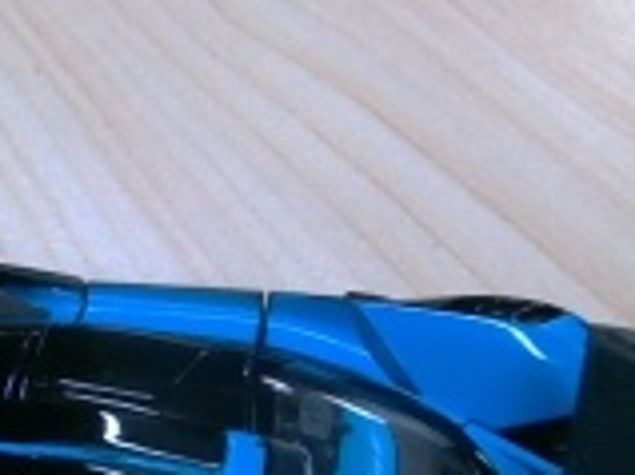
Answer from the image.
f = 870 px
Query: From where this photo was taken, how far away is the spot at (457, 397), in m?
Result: 0.107 m
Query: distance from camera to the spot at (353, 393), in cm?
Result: 10.5 cm
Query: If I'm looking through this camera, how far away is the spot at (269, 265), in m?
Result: 0.147 m
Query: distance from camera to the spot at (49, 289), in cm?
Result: 10.5 cm
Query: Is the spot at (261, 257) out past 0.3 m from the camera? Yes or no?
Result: no
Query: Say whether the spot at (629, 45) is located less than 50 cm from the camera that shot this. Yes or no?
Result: yes
